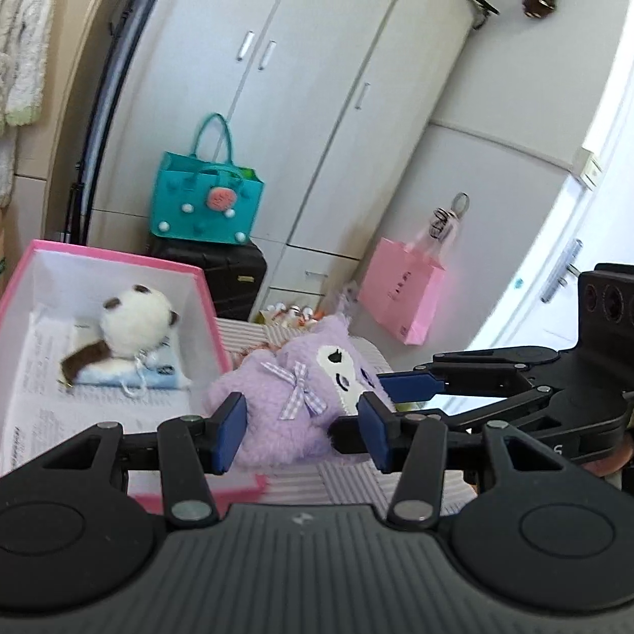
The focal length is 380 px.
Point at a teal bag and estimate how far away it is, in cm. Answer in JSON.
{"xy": [200, 200], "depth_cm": 96.4}
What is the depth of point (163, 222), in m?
0.964
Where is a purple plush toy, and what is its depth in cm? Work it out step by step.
Location: (296, 390)
Opposite edges: (270, 351), (327, 459)
Apparent size = √((327 - 270)² + (459 - 351)²) = 122 px
Real size ≈ 5.7 cm
Distance from the camera = focal length · real size / apparent size = 380 · 5.7 / 122 = 17.8 cm
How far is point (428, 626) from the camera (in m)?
0.033
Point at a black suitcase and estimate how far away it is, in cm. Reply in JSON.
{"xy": [234, 269], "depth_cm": 108.4}
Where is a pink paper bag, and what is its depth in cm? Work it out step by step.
Location: (400, 287)
Opposite edges: (387, 329), (416, 247)
Apparent size = √((416 - 387)² + (329 - 247)²) = 87 px
Real size ≈ 29.2 cm
Distance from the camera = focal length · real size / apparent size = 380 · 29.2 / 87 = 127.5 cm
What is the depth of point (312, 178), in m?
1.251
